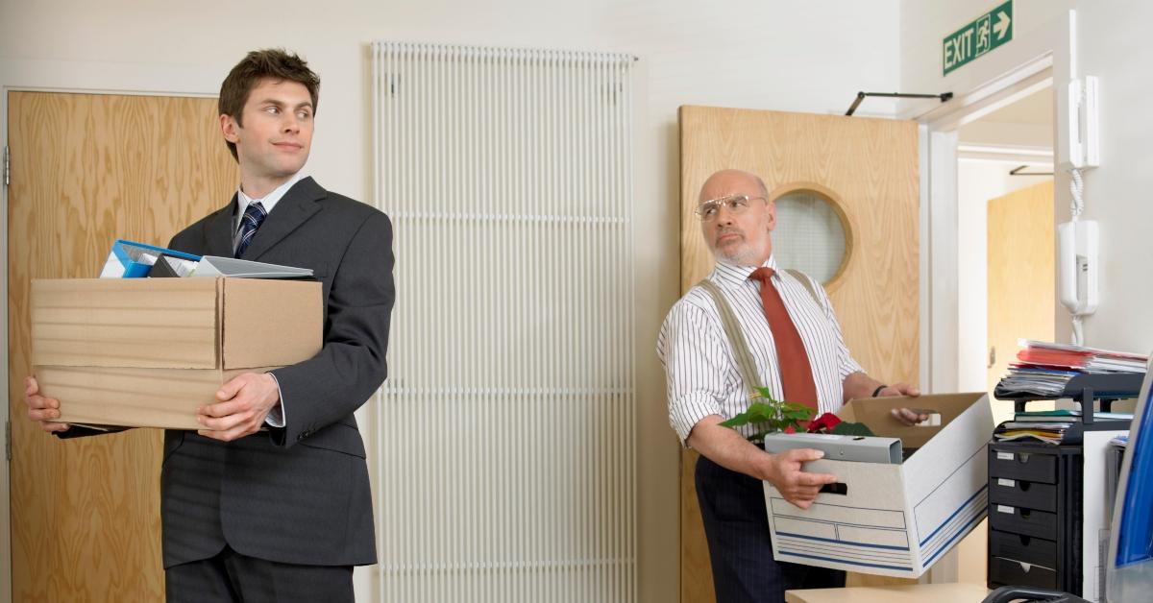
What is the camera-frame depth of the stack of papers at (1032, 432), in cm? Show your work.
Edge pixels: (993, 432), (1066, 433)
True span across the view ≈ 13.1 cm
Span in the image = sqrt((1066 - 993)^2 + (433 - 432)^2) = 73 px
Focal length ≈ 950 px
Distance from the camera = focal length * true span / span in the image = 950 * 13.1 / 73 = 170.5 cm
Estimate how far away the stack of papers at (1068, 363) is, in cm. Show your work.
Edge pixels: (1007, 369), (1147, 369)
True span across the view ≈ 28.8 cm
Span in the image = 1147 - 1007 = 140 px
Distance from the camera = focal length * true span / span in the image = 950 * 28.8 / 140 = 195.4 cm
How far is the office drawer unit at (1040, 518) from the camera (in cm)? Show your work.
Edge pixels: (1037, 444), (1037, 589)
True span across the view ≈ 25.1 cm
Span in the image = 589 - 444 = 145 px
Distance from the camera = focal length * true span / span in the image = 950 * 25.1 / 145 = 164.4 cm
